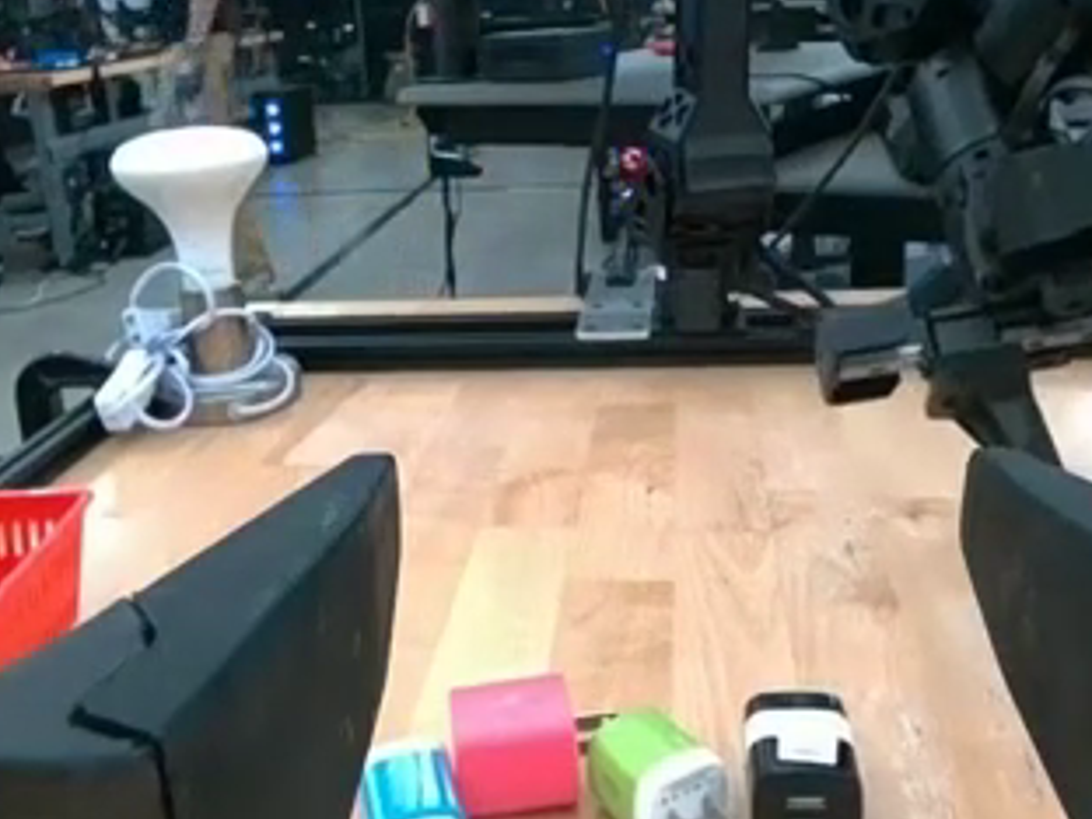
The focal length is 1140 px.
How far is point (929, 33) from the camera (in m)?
0.474
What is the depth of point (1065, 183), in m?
0.390
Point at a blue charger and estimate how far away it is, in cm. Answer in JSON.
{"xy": [411, 806], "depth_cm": 34.0}
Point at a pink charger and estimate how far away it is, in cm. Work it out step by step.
Pixel: (512, 715)
Endpoints: (506, 683), (523, 811)
Size in pixels = √((523 - 506)² + (811 - 683)²) = 129 px
Actual size ≈ 4.0 cm
Distance from the camera = focal length × actual size / size in pixels = 1140 × 4.0 / 129 = 35.3 cm
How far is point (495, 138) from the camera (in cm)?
123.9
